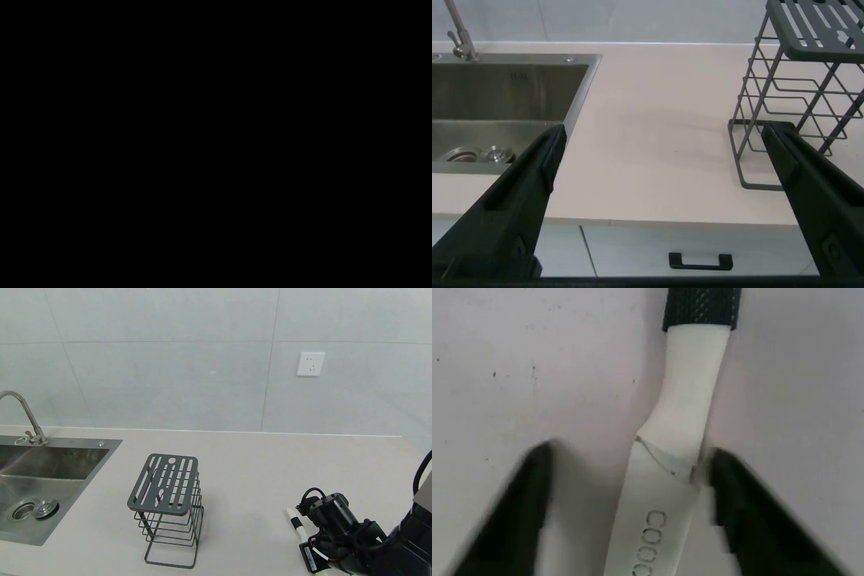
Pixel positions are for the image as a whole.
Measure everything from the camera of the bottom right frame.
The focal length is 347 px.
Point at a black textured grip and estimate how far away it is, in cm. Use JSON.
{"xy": [705, 302], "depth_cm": 10.2}
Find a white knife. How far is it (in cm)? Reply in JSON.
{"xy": [666, 532], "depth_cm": 12.5}
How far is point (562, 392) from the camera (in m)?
0.122
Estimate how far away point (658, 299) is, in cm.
11.6
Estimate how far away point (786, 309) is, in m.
0.118
